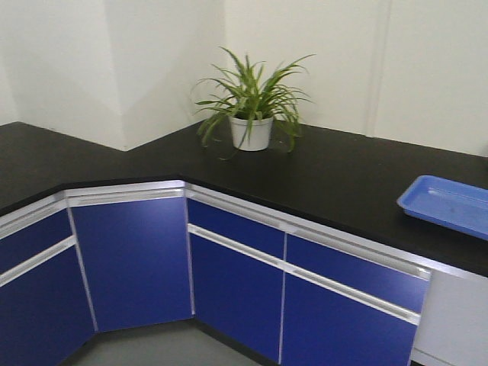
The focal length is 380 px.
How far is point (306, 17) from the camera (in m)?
1.525
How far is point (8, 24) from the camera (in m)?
1.363
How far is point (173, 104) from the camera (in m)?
1.666
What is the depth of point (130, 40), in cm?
139.4
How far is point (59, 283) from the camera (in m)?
1.329
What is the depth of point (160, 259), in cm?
140.3
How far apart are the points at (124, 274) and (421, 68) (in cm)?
133.7
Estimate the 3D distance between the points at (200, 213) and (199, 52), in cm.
88.0
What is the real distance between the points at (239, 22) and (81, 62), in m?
0.727
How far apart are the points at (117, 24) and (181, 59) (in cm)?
37.9
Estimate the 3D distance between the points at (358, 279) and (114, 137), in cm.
100.1
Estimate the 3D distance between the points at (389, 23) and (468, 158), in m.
0.570
